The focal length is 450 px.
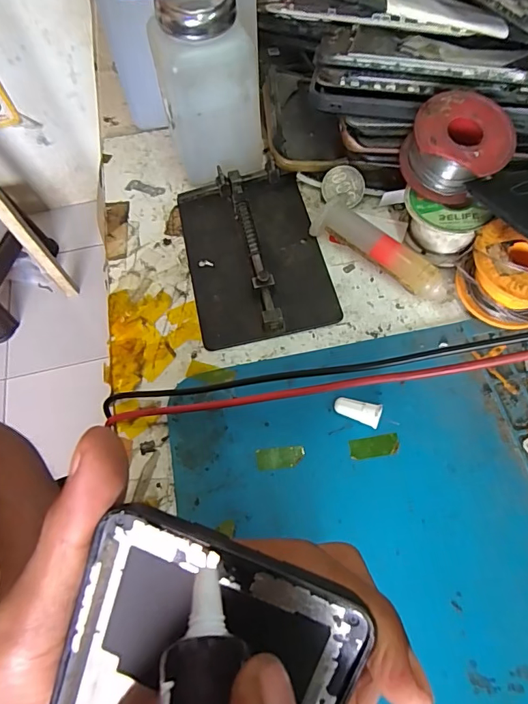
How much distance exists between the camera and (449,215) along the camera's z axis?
0.808 ft

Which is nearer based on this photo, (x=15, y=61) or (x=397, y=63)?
(x=397, y=63)

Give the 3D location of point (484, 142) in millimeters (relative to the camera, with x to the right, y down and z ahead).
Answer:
(113, -108, 230)

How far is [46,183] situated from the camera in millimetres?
1467

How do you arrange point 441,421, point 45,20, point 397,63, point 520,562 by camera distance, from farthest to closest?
point 45,20 → point 397,63 → point 441,421 → point 520,562

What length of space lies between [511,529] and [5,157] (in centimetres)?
162.6

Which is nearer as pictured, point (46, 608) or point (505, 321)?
point (46, 608)

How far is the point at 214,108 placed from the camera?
0.835ft

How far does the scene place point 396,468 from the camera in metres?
0.21

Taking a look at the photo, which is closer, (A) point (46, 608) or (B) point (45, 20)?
(A) point (46, 608)

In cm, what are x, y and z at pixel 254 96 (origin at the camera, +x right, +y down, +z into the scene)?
(-0.6, -14.7, 25.8)

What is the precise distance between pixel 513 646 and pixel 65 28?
1440 millimetres

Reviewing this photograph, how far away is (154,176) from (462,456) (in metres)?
0.26

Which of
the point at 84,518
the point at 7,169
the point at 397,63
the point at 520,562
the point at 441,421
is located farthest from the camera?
the point at 7,169

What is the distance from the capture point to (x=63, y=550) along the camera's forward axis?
11.2cm

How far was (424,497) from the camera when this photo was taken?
0.21 m

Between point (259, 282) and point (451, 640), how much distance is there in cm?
18.8

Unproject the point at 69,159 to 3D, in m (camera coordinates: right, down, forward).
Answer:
(-0.607, -0.601, 1.403)

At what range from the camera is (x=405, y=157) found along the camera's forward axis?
25.5cm

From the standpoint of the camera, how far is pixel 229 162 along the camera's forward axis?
0.936 feet

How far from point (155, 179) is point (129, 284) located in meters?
0.09

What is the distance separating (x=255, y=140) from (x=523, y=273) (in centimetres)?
17.3

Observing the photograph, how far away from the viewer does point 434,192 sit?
250 millimetres
